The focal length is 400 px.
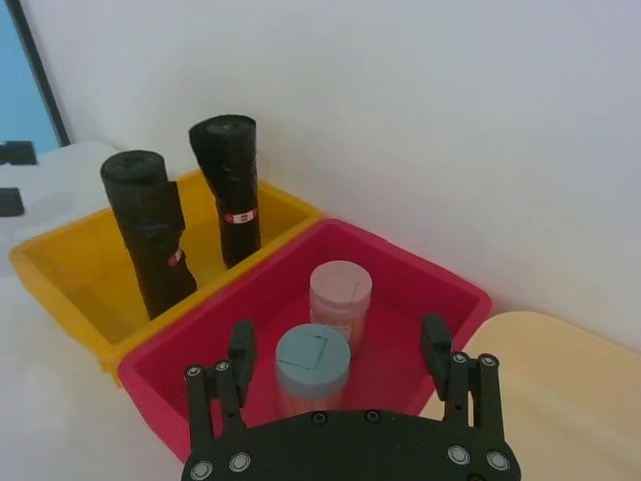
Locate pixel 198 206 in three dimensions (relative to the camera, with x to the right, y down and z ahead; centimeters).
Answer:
(-15.4, -4.2, 49.0)

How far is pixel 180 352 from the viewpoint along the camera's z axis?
0.972ft

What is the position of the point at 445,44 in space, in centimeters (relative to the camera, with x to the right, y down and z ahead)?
(8.5, -13.5, 27.0)

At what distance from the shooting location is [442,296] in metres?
0.35

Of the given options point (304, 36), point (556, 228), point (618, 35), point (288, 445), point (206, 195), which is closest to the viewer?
point (288, 445)

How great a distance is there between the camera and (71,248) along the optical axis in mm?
383

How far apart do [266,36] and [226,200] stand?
15.7 cm

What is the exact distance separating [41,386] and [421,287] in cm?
33.5

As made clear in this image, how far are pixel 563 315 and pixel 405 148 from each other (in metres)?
0.18

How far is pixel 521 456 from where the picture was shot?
0.29 meters

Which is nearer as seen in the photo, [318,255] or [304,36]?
[304,36]

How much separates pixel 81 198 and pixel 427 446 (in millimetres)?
569

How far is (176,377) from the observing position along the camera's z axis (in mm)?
303

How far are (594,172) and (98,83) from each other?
0.66m

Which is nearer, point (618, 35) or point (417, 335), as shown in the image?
point (618, 35)

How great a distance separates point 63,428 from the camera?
0.30 meters

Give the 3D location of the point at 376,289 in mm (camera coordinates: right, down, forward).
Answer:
(54, 49, 400)

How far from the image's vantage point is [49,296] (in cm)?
30.4

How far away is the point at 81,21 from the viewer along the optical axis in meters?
0.55

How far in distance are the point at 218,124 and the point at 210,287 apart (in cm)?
14.6

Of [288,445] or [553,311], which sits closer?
[288,445]

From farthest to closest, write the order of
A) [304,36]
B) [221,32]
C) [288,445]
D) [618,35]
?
[221,32], [304,36], [618,35], [288,445]

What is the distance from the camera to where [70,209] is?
1.680ft
